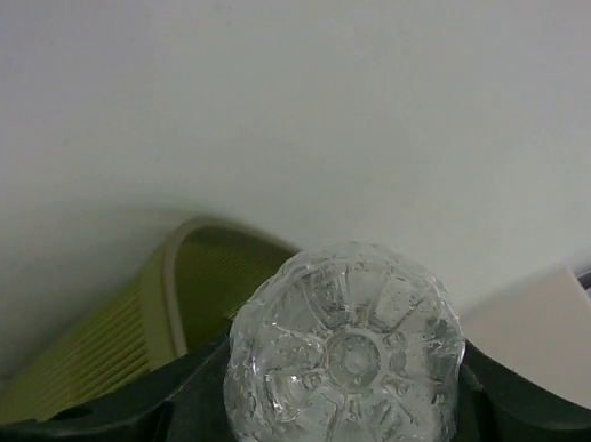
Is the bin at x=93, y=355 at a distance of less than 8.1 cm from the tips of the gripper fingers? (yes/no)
no
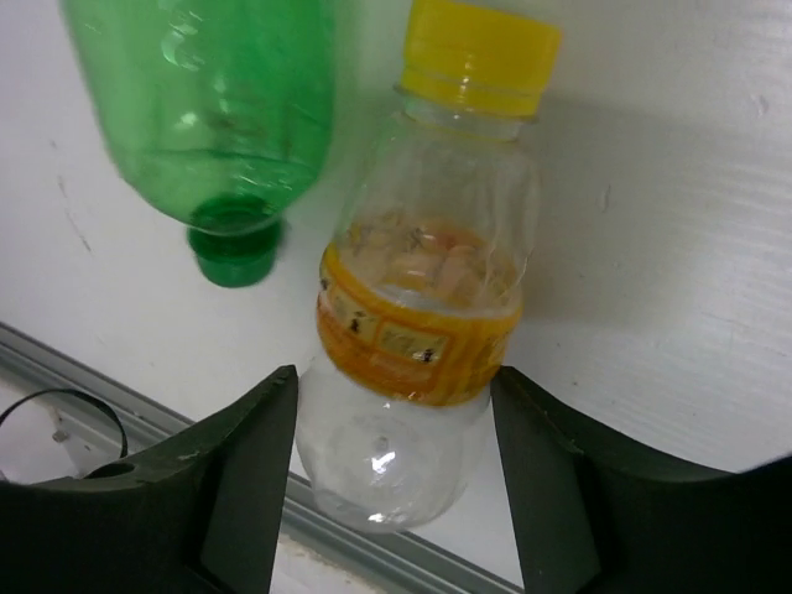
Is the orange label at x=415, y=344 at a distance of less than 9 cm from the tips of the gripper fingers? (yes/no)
yes
